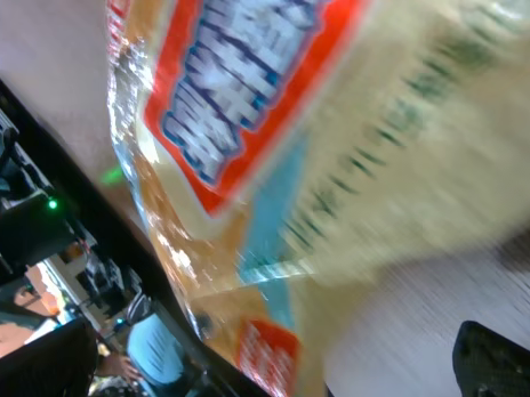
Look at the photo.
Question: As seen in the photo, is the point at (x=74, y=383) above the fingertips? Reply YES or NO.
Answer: NO

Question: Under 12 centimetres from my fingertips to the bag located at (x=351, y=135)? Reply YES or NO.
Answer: YES

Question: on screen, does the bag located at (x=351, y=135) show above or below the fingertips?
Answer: above

